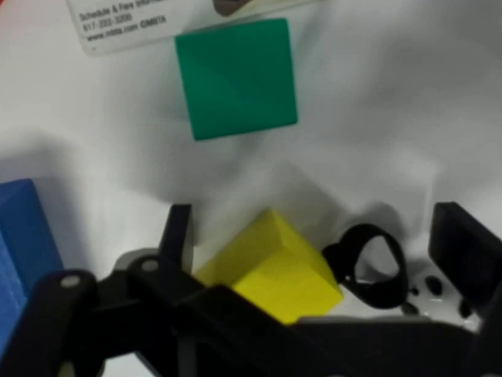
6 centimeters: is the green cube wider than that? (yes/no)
No

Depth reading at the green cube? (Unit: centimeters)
11.5

